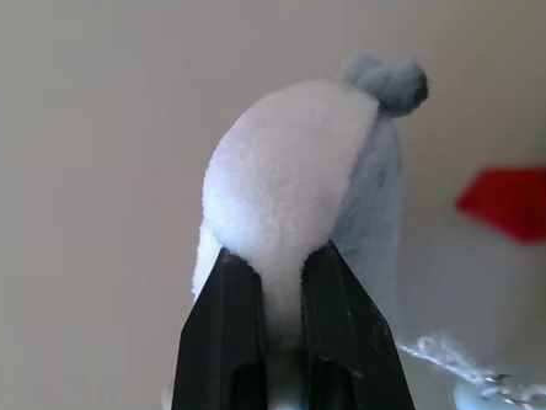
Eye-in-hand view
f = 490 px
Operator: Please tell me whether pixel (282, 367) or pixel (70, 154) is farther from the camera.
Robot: pixel (70, 154)
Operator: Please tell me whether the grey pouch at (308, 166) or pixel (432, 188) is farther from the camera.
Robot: pixel (432, 188)
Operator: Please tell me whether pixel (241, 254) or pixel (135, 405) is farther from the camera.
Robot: pixel (135, 405)
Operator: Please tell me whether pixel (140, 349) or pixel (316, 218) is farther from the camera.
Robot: pixel (140, 349)
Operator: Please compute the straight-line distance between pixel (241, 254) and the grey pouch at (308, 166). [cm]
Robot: 2.5
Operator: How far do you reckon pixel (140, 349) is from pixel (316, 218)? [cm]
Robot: 11.2
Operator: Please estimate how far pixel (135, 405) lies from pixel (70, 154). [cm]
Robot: 13.5
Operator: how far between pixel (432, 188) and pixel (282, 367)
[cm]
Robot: 10.4
